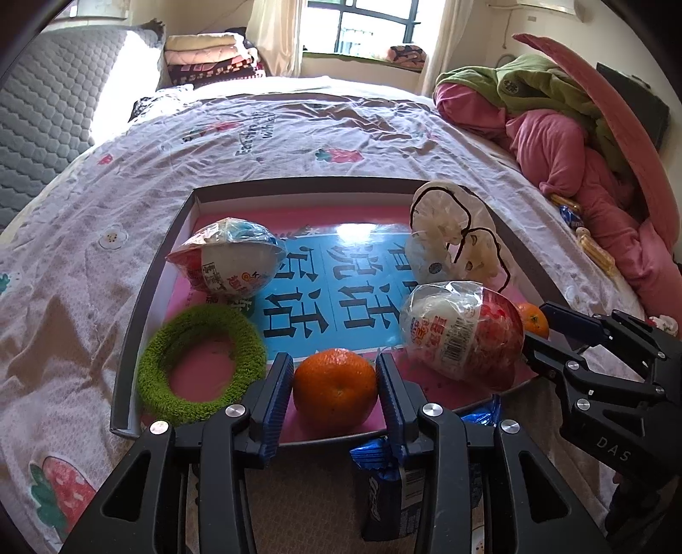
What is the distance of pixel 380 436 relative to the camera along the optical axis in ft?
0.304

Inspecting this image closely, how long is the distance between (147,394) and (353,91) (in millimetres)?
1135

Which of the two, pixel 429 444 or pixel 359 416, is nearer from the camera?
pixel 429 444

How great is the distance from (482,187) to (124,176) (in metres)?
0.559

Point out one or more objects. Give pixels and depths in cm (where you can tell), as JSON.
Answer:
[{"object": "green fuzzy ring", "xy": [200, 362]}, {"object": "orange", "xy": [334, 392], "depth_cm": 9.4}, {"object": "blue-and-white wrapped egg toy", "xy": [227, 260], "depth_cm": 13.5}, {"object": "shallow grey-rimmed tray", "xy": [127, 341], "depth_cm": 10.8}, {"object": "blue snack packet", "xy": [383, 482], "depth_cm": 7.6}]

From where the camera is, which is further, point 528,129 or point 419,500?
point 528,129

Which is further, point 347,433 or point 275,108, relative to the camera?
point 275,108

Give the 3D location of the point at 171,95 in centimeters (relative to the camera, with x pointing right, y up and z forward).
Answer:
(-56.4, 67.1, 57.1)

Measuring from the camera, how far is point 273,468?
0.346 ft

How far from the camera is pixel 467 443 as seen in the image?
6.3cm

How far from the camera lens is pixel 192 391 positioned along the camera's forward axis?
4.87 inches

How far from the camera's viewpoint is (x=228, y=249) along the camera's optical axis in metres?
0.134

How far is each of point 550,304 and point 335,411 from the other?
0.167 meters

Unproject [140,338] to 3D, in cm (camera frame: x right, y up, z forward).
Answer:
(-11.5, -2.7, 12.0)

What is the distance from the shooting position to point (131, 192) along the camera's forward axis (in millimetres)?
243

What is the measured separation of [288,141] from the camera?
0.368 meters

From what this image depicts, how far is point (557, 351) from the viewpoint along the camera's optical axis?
103mm

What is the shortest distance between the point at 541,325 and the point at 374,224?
6.65 inches
